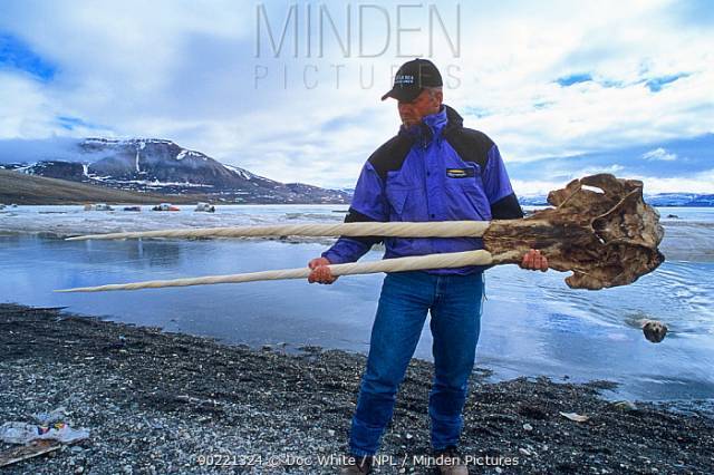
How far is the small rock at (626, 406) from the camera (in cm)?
480.9
